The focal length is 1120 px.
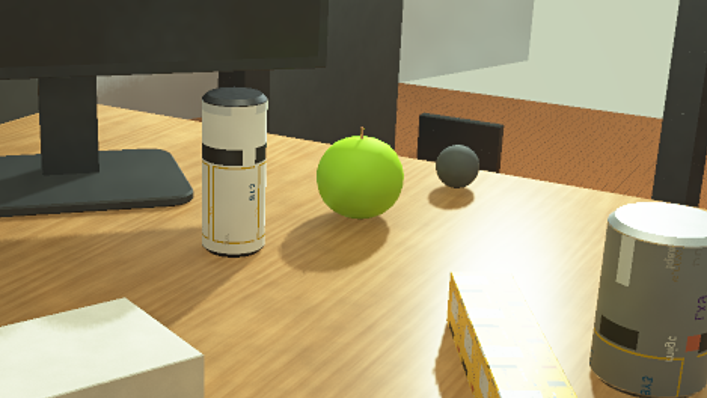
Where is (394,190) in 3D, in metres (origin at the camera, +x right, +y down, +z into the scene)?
(0.036, -0.007, 1.008)

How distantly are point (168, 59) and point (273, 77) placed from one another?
4.366 feet

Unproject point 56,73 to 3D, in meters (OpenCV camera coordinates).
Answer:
(-0.281, -0.120, 1.046)

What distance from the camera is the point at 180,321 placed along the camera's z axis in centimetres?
80.2

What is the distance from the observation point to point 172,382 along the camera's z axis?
66.9 cm

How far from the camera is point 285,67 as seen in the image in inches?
44.02

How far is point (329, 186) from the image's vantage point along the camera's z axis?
100.2 centimetres

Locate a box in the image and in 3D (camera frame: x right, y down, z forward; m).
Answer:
[55,380], at (-0.173, 0.105, 0.636)

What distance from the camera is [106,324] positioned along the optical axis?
2.331 feet

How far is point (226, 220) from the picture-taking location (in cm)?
91.1

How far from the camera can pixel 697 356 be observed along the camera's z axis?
72.0cm

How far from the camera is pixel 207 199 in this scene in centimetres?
91.5

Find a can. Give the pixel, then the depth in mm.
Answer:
(659, 299), 704 mm
